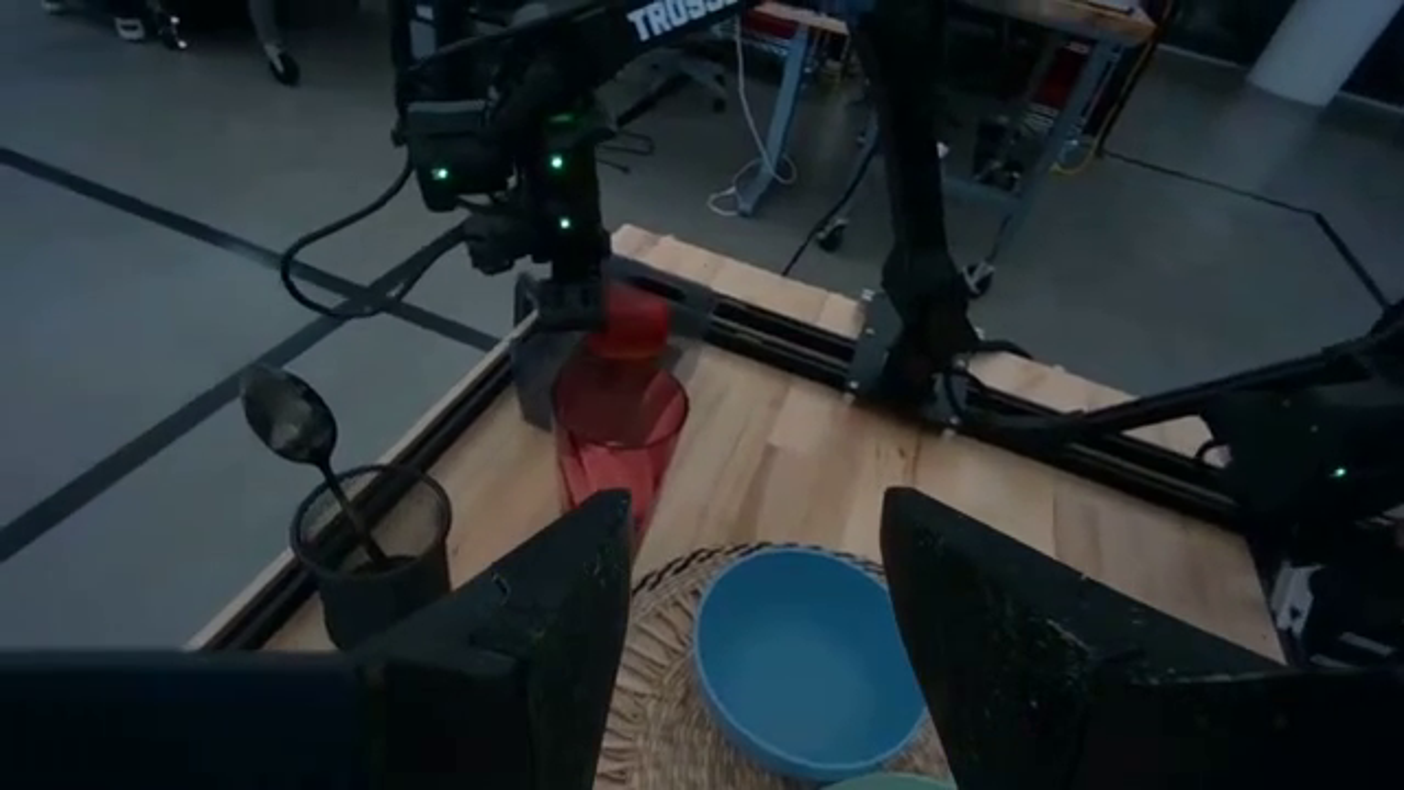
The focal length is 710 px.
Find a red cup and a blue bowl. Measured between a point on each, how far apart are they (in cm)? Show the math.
Red cup: pixel (621, 398), depth: about 49.8 cm
Blue bowl: pixel (812, 692), depth: about 47.3 cm
Offset across the image: about 23.6 cm
Depth offset = 49.8 - 47.3 = 2.5 cm
Straight-line distance = sqrt(offset across the image^2 + depth offset^2) = sqrt(23.6^2 + 2.5^2) = 23.7 cm
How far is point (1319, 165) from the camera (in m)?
4.70
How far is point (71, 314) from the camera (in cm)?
188.8
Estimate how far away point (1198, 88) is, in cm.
540.0
